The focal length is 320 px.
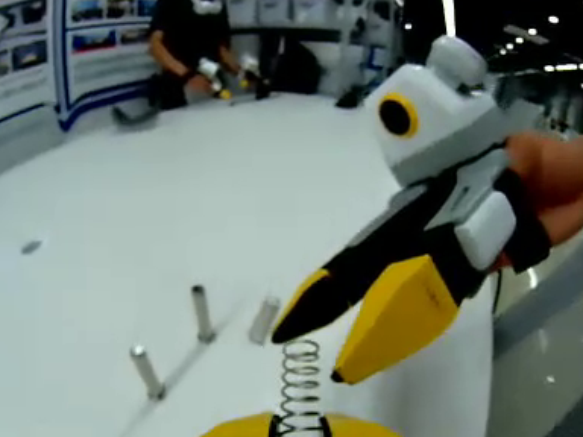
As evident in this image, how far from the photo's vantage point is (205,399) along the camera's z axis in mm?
212

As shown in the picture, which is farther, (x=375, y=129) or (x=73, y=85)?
(x=73, y=85)

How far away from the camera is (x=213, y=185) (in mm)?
558

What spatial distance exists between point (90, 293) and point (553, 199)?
426mm

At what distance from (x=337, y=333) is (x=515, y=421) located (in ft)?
0.66

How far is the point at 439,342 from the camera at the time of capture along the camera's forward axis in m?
0.27

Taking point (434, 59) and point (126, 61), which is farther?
point (126, 61)

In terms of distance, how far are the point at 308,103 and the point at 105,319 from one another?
1.38m

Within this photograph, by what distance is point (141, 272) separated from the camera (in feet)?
1.12

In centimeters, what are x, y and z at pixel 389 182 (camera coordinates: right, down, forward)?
(19.5, -7.5, 62.6)

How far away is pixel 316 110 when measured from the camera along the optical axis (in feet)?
4.39

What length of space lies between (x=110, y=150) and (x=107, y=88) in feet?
5.56

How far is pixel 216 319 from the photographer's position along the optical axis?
288 millimetres

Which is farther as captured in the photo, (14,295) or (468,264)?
(14,295)

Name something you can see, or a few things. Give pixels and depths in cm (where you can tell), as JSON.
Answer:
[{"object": "person", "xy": [190, 22], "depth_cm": 120.7}, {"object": "spring", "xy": [298, 389]}]

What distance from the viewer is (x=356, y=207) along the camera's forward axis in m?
0.51

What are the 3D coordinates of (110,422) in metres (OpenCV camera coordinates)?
(-0.141, 0.150, 0.180)

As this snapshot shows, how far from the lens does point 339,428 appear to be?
85 millimetres
